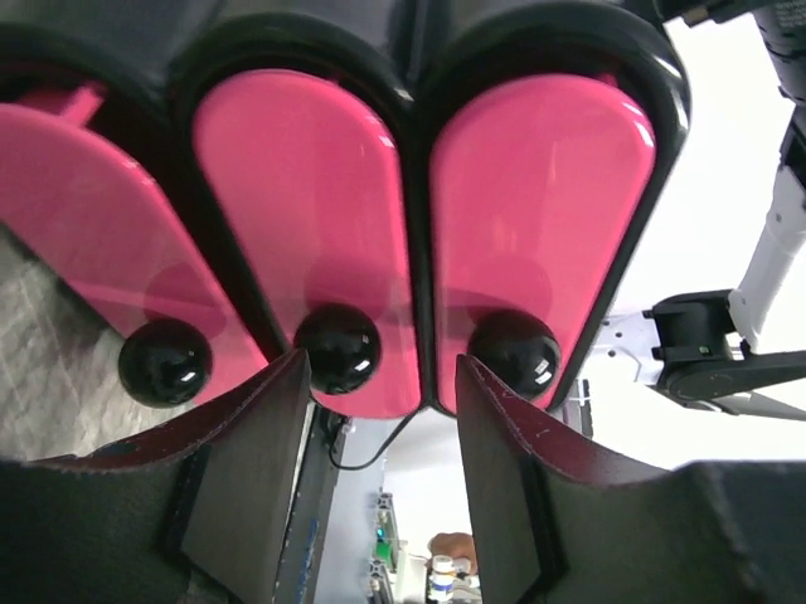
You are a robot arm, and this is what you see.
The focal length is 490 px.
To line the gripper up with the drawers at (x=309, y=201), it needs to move 1.7 cm left.
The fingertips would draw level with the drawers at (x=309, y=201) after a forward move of 1.4 cm.
